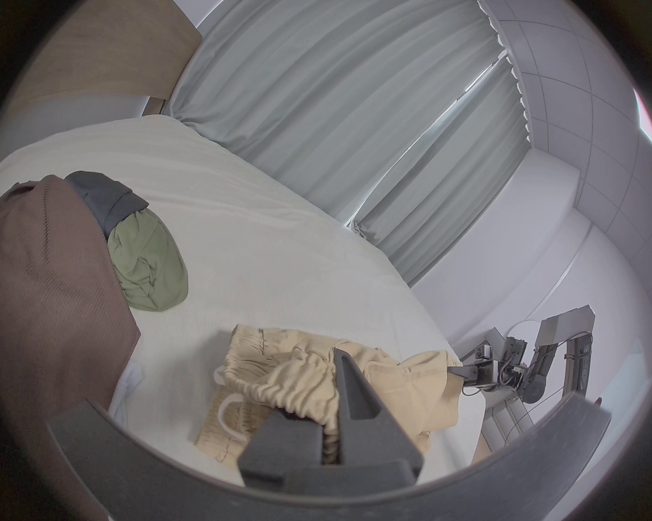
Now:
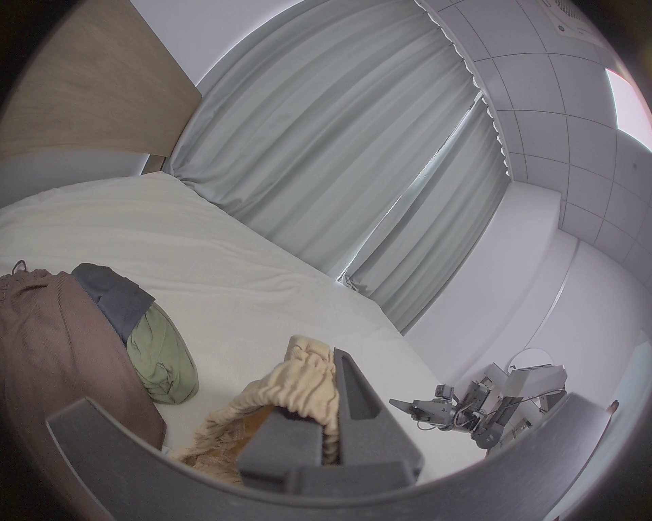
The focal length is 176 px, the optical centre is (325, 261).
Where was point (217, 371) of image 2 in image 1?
[211, 279]
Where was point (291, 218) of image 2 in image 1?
[299, 156]
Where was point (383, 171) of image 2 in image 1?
[399, 112]
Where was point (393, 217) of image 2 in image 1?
[406, 162]
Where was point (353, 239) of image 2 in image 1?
[363, 182]
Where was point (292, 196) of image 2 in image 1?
[299, 132]
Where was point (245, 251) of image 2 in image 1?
[249, 183]
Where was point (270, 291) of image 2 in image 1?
[276, 219]
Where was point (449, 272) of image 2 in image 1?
[459, 229]
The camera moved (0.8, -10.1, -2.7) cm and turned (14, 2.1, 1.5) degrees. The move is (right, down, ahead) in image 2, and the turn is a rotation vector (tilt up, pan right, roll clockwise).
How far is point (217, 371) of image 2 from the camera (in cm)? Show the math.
In image 1: (211, 279)
Lens distortion: too large to triangulate
Estimated depth ≈ 24.2 cm
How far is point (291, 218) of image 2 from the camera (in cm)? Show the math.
In image 1: (299, 156)
Lens distortion: too large to triangulate
Estimated depth ≈ 111.7 cm
